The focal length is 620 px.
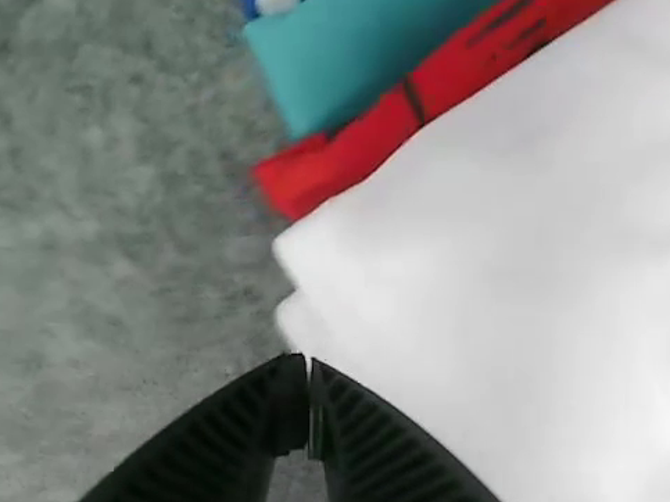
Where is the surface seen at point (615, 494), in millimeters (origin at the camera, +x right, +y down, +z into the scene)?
(77, 67, 170)

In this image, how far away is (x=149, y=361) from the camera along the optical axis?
233 millimetres

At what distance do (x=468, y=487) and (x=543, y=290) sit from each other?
0.248 feet

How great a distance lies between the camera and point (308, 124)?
0.562ft

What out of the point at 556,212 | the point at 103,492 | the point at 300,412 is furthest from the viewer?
the point at 556,212

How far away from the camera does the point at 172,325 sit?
0.228 meters

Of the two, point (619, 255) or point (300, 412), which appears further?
point (619, 255)

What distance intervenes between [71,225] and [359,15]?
4.76 inches

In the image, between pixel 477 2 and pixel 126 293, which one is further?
pixel 126 293

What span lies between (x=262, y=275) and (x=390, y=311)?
7.2cm

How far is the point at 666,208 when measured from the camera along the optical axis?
147mm

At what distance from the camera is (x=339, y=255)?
157 millimetres

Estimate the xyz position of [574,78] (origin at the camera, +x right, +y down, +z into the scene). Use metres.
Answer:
(0.055, -0.039, 0.143)

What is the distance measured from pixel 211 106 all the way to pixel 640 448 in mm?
159

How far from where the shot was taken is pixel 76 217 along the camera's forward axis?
213 millimetres

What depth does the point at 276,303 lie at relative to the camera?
8.79 inches

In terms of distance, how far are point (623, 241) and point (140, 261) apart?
154 millimetres

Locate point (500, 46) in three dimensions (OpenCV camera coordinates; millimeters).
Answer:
(39, -48, 149)

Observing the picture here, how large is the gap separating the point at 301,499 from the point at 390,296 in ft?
0.427

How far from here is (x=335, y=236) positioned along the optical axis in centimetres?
15.5

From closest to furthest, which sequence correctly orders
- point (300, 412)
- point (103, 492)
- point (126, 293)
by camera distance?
1. point (103, 492)
2. point (300, 412)
3. point (126, 293)

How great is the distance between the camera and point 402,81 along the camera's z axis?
0.155 m

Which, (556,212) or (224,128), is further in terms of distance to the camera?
(224,128)
